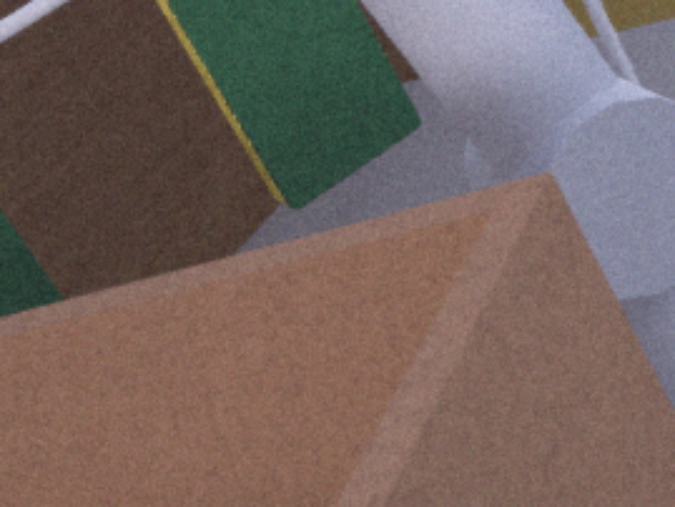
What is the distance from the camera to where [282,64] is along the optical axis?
0.661 metres

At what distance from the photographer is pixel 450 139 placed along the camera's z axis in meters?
0.995

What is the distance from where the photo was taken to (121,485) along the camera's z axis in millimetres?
436

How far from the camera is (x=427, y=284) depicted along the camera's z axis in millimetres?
350

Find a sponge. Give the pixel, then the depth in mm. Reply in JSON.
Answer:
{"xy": [289, 61], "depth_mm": 662}

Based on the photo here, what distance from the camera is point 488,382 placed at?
0.292m
